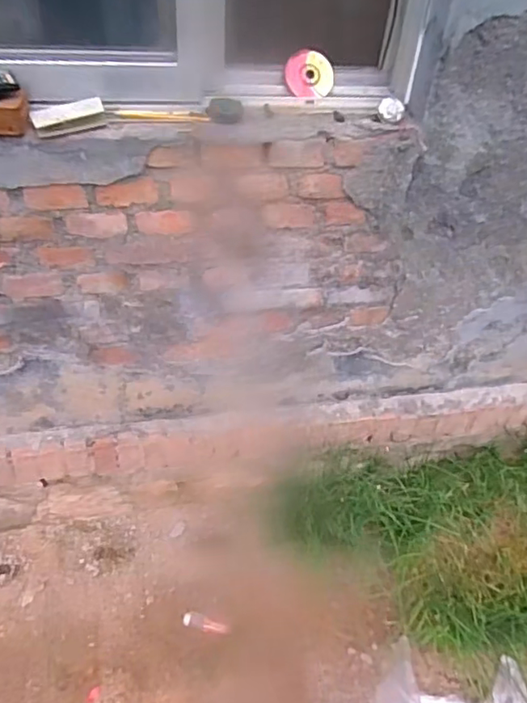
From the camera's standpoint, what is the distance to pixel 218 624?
1.304 metres

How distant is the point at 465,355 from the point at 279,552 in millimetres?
712

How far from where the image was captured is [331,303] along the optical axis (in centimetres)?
128.0

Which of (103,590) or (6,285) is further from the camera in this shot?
(103,590)

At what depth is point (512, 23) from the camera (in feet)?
3.127

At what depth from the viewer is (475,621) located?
1.269 meters

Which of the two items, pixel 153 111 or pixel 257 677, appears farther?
pixel 257 677

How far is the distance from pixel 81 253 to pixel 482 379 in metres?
1.086

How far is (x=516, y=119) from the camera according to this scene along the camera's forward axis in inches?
42.18

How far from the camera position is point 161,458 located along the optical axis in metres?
1.398

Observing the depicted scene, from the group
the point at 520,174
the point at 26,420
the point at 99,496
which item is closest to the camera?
the point at 520,174

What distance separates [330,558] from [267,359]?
55.6 cm

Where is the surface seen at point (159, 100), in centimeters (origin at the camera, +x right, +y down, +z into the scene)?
(-19.0, -46.0, 101.6)

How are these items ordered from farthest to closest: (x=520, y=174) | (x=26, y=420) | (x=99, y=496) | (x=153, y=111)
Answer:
(x=99, y=496)
(x=26, y=420)
(x=520, y=174)
(x=153, y=111)

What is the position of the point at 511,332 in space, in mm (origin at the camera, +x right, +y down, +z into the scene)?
(642, -49, 1436)

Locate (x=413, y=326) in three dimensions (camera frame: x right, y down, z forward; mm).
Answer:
(366, -62, 1352)

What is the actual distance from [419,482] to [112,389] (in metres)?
0.829

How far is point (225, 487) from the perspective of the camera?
1.529 m

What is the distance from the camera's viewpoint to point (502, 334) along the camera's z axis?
143.7 cm

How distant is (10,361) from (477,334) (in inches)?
43.96

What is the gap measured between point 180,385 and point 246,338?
0.638ft

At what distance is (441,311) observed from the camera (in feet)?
4.401

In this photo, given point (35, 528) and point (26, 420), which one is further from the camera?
point (35, 528)
